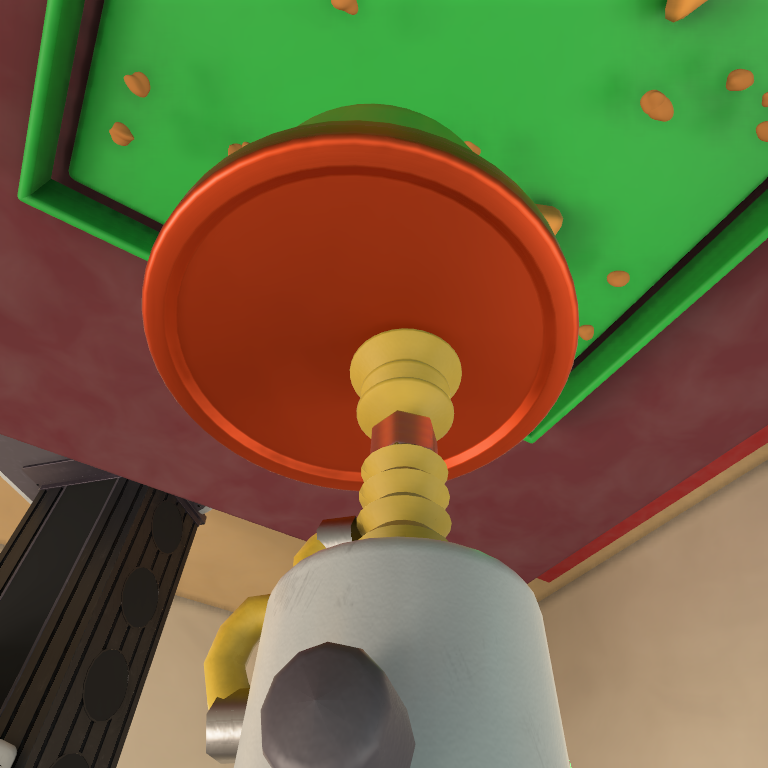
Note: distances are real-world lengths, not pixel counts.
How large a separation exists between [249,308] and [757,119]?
0.29 metres

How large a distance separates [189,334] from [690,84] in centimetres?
27.6

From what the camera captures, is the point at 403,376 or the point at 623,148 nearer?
the point at 403,376

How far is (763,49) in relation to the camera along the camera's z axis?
261 mm

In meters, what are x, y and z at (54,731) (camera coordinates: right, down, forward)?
(-0.503, 0.531, 0.856)

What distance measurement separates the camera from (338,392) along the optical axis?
133mm

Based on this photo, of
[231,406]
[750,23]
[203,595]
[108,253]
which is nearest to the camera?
[231,406]

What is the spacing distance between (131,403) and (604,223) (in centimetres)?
36.6

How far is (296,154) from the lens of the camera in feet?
0.31

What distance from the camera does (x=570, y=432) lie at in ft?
1.47

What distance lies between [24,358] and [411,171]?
1.388ft

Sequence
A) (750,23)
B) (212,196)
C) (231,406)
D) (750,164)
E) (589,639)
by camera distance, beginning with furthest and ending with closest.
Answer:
(589,639), (750,164), (750,23), (231,406), (212,196)

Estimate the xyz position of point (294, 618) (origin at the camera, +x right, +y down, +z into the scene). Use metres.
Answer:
(-0.011, 0.028, 0.068)

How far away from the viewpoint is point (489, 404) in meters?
0.13

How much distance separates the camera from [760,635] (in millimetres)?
1339

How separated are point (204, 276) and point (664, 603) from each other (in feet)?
5.96

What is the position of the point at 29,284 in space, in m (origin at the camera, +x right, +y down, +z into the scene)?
(-0.238, -0.067, 0.376)

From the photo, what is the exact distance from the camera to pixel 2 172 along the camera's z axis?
326mm

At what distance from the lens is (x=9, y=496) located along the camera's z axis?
5.681 ft

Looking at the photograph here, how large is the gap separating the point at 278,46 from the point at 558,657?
6.582 ft

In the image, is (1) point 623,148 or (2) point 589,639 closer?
(1) point 623,148

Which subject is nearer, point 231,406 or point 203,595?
point 231,406

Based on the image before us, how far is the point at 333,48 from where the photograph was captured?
10.49 inches
